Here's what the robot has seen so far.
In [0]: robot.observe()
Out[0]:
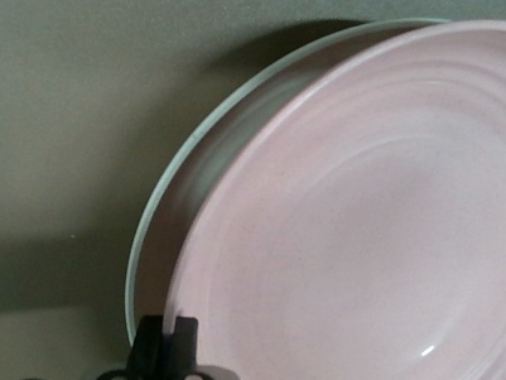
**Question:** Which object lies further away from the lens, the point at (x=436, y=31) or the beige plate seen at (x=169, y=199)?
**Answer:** The beige plate seen at (x=169, y=199)

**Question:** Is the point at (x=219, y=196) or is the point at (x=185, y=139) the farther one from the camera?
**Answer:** The point at (x=185, y=139)

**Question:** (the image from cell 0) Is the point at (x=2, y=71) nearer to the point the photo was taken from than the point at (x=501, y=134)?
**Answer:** Yes

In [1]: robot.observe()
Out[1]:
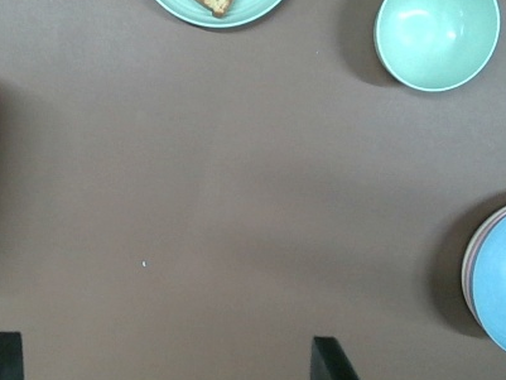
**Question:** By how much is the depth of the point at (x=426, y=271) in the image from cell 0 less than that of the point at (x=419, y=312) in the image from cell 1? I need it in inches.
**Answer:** 19.0 inches

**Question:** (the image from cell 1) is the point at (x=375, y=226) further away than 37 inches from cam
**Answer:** No

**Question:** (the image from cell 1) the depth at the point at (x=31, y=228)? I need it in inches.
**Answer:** About 23.7 inches

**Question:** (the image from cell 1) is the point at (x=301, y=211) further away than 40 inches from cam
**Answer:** No

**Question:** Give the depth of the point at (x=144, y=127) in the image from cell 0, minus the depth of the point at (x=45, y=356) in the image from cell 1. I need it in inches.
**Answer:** -18.4 inches

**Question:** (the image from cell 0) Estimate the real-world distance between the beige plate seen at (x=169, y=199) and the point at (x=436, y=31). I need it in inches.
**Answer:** About 3.7 inches

